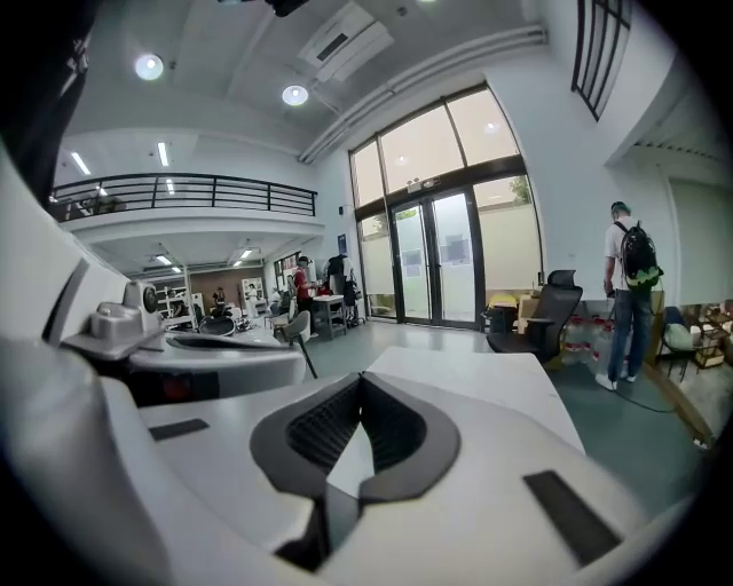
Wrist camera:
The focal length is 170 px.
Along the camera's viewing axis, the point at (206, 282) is 554.3 cm out.
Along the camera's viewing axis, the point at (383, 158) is 334.4 cm out.
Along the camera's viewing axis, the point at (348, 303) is 365.4 cm out.
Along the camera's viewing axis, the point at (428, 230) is 298.1 cm out.
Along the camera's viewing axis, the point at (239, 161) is 292.0 cm out.
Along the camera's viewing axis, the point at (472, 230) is 247.0 cm out.
